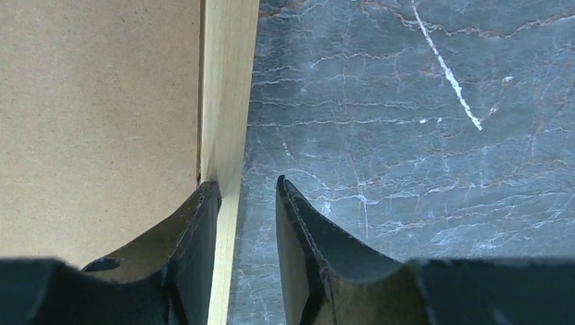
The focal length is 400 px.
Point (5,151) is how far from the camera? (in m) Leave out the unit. 0.136
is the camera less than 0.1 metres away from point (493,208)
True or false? False
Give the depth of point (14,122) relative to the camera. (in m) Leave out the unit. 0.130
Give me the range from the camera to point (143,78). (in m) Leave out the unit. 0.130
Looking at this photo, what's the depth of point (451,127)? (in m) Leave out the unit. 0.173
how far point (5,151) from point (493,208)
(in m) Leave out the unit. 0.220
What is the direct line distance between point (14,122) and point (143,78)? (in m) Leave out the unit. 0.049
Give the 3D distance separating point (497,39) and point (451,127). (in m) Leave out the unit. 0.038
